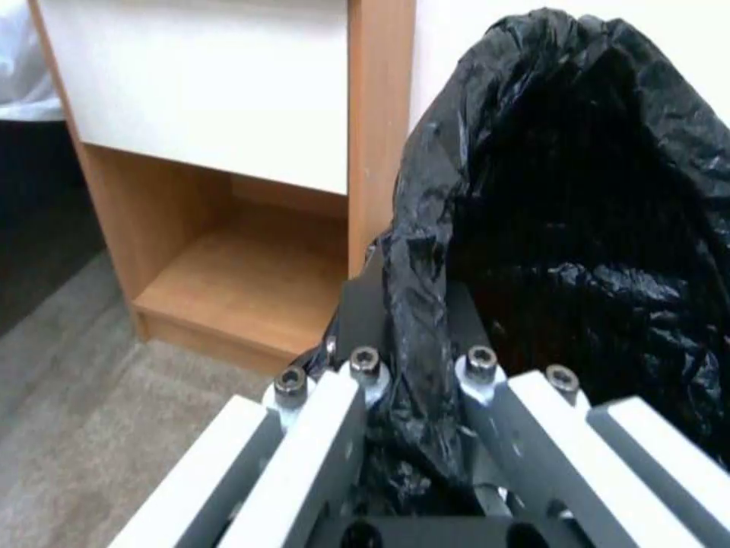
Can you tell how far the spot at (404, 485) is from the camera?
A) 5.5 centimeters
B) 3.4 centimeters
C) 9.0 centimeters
C
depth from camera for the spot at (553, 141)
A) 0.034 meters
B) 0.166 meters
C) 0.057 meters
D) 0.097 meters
B
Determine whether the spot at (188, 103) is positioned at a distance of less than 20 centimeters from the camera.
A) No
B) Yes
A
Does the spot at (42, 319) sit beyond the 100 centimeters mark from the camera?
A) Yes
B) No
B
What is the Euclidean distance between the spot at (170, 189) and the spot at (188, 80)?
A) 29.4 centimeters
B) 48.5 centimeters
A
